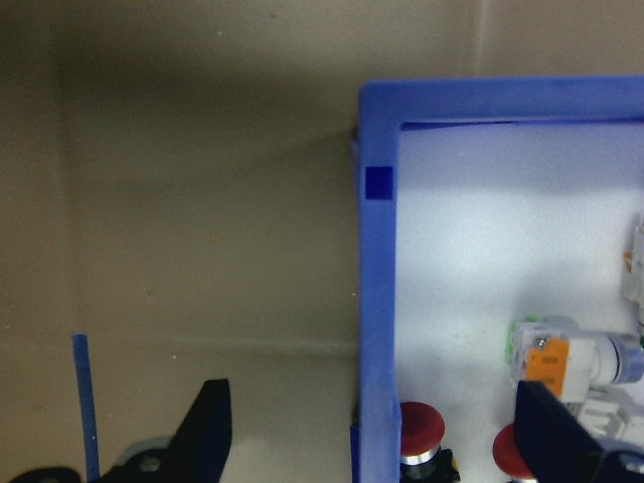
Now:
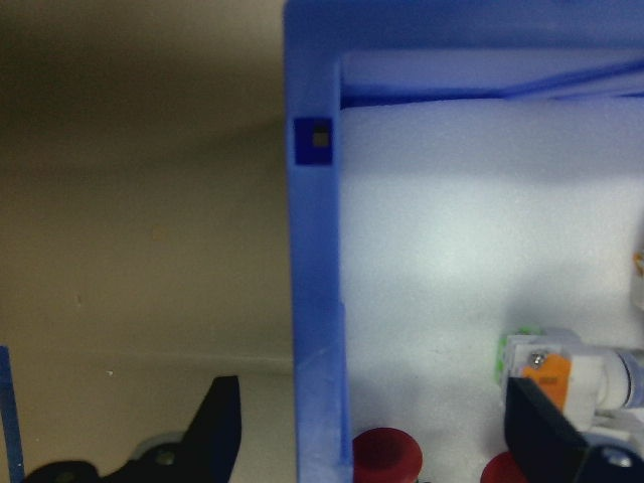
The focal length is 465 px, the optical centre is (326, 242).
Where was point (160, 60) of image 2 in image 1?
[221, 92]
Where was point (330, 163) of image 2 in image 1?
[390, 198]
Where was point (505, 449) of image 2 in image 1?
[514, 422]
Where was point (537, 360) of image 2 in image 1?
[541, 343]
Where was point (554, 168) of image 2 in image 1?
[556, 181]
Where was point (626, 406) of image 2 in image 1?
[615, 381]
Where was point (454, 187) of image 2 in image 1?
[471, 198]
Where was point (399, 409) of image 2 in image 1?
[424, 386]
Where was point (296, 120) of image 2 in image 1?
[367, 168]
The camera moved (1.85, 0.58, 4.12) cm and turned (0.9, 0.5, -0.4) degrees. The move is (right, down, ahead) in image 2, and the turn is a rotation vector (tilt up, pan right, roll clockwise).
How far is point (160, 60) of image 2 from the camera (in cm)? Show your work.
Match in image 1: (221, 92)
Lens distortion: small
Without the rotation = (221, 92) rotated by (-0.9, -0.5, 0.4) degrees = (218, 99)
Disparity in x = 218 - 160 = 58 px
Pixels from centre = 218 - 326 = -108 px
Depth = (focal length · move right - pixels from centre · move ahead) / disparity = (465 · 1.85 - (-108) · 4.12) / 58 = (860.25 - (-444.96)) / 58 = 1305.21 / 58 = 22.5 cm
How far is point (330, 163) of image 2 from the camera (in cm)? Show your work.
Match in image 1: (390, 198)
Lens distortion: small
Without the rotation = (390, 198) rotated by (-0.9, -0.5, 0.4) degrees = (386, 206)
Disparity in x = 386 - 330 = 56 px
Pixels from centre = 386 - 326 = 60 px
Depth = (focal length · move right - pixels from centre · move ahead) / disparity = (465 · 1.85 - 60 · 4.12) / 56 = (860.25 - 247.2) / 56 = 613.05 / 56 = 10.9 cm
